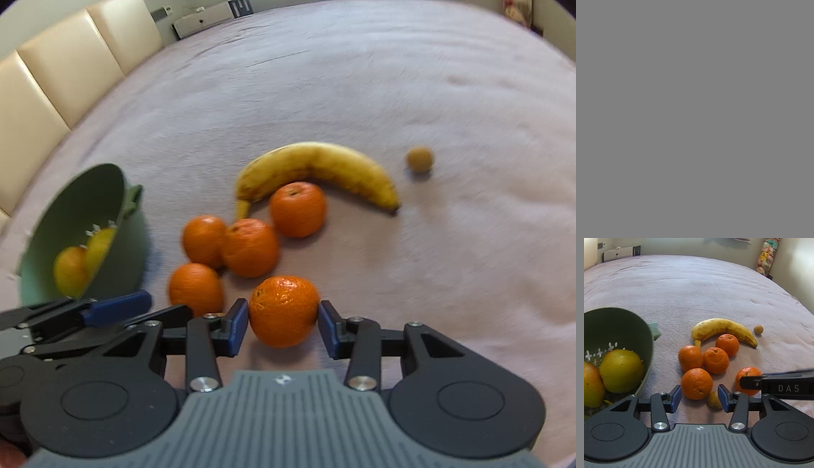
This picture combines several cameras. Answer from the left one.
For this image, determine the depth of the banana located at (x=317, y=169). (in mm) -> approximately 229 mm
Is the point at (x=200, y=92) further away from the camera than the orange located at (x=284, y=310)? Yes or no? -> yes
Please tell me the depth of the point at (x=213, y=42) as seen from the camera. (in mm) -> approximately 826 mm
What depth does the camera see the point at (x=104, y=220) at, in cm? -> approximately 30.8 cm
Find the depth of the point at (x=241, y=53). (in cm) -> approximately 59.0 cm
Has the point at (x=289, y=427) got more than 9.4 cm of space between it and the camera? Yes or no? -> no
